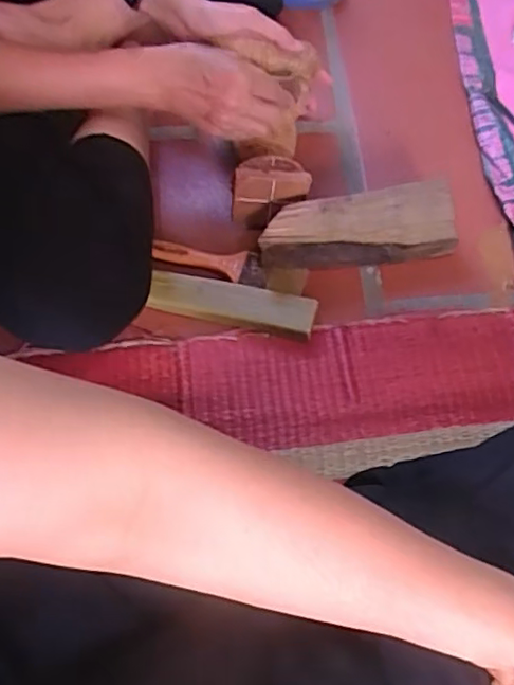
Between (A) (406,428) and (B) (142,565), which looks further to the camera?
(A) (406,428)

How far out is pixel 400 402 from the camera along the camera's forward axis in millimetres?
587

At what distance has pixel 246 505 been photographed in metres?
0.280

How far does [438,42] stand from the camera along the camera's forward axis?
786 mm

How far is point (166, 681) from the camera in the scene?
368 millimetres

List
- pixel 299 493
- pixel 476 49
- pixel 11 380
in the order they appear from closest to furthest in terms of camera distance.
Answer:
pixel 11 380, pixel 299 493, pixel 476 49

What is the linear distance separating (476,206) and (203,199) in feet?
0.965

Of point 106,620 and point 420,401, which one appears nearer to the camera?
point 106,620

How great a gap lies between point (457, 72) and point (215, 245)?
370mm

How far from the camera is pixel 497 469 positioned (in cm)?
40.9

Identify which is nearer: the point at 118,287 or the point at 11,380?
the point at 11,380

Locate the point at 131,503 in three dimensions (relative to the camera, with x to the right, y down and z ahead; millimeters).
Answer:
(-49, 65, 266)

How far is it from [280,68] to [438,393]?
37.0 centimetres

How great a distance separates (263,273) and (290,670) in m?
0.397

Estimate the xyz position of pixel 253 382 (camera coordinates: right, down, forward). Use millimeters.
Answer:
(-1, 39, 610)

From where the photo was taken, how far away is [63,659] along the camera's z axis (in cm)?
39.4

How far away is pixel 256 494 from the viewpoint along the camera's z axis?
283mm

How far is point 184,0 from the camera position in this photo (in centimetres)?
66.5

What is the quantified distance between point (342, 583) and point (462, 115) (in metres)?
0.611

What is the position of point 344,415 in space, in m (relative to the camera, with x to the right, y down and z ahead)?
(0.082, 0.068, 0.585)

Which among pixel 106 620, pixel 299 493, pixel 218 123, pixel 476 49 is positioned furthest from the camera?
pixel 476 49

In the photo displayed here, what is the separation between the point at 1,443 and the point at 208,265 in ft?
1.428

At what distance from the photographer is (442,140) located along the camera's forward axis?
2.383 ft
